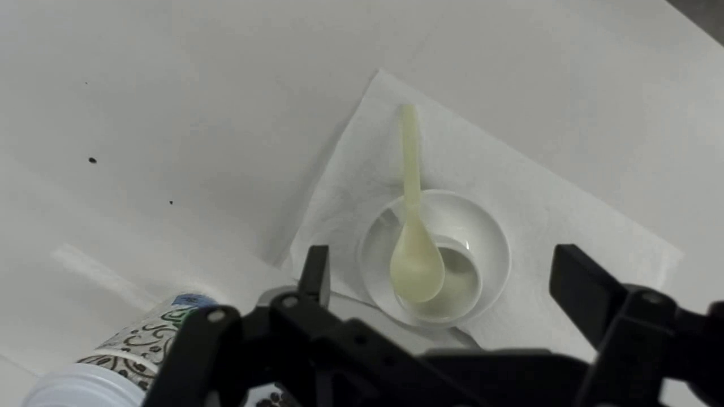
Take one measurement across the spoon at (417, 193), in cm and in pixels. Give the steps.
True span ≈ 13.8 cm
Edge pixels: (417, 117), (417, 302)
Apparent span = 302 - 117 = 185 px
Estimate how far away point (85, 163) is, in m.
0.352
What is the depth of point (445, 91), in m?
0.309
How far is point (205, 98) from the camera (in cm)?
32.7
